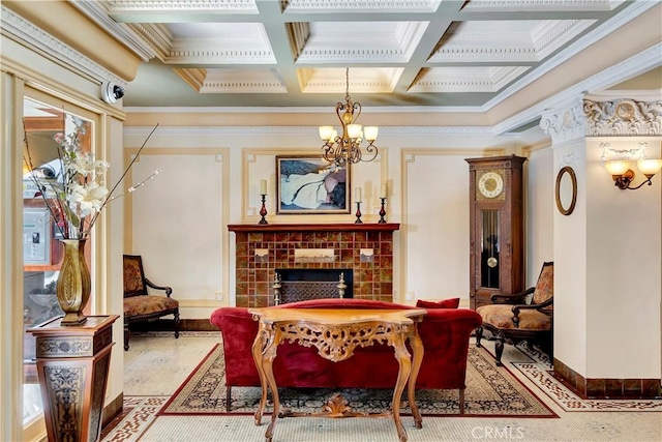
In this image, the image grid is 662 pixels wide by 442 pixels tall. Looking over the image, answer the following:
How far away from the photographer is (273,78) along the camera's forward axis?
14.1ft

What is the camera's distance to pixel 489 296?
486 cm

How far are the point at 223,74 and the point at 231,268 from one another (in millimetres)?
2454

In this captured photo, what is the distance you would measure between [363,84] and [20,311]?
3694 millimetres

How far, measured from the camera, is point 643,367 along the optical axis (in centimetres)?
321

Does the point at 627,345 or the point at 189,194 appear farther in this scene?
the point at 189,194

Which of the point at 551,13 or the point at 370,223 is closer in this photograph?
the point at 551,13

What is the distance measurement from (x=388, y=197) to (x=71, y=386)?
13.2ft

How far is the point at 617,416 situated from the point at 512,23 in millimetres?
3121

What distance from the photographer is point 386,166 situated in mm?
5242

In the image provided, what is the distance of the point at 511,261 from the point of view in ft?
15.4

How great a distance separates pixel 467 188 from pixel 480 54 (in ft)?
6.97

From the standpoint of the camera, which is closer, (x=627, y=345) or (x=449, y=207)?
(x=627, y=345)

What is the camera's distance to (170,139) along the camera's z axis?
17.1ft

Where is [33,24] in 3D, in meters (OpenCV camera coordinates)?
(-1.51, -1.00, 1.98)

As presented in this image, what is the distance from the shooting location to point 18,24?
6.21 ft

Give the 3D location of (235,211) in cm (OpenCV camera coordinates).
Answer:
(-129, -13, 526)

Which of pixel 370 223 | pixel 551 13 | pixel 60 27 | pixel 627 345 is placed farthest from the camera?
pixel 370 223

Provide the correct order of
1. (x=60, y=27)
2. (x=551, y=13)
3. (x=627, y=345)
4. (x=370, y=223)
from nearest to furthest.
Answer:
(x=60, y=27), (x=551, y=13), (x=627, y=345), (x=370, y=223)

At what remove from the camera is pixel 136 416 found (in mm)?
2898

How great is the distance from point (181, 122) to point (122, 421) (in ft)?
11.9

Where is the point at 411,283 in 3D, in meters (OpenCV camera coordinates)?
(1.08, 0.84, 5.27)

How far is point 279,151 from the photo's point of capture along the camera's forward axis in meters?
5.23
